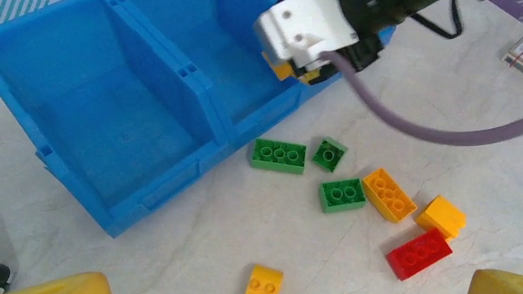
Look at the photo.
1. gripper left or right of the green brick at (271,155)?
right
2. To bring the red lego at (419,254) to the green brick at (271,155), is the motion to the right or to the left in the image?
left
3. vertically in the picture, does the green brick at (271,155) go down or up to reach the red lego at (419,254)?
down
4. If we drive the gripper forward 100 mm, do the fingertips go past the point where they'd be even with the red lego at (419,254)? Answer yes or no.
no
